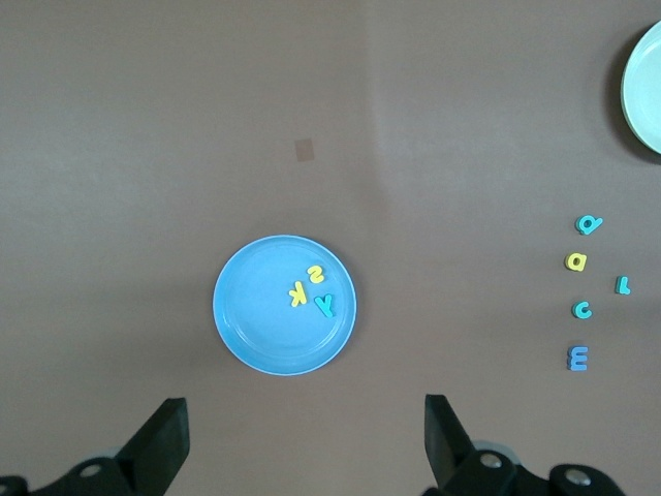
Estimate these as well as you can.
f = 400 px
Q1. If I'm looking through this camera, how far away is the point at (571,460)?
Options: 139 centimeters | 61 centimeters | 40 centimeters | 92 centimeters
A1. 61 centimeters

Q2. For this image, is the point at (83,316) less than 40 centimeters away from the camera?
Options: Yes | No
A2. No

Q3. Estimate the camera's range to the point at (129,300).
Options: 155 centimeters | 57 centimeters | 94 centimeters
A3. 57 centimeters

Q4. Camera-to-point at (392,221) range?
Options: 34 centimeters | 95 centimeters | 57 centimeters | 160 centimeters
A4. 57 centimeters

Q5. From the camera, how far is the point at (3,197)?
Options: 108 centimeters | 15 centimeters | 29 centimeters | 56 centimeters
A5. 56 centimeters

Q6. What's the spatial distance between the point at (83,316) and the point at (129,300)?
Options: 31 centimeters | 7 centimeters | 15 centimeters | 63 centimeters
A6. 7 centimeters

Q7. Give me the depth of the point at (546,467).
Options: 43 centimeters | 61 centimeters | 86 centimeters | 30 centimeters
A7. 61 centimeters

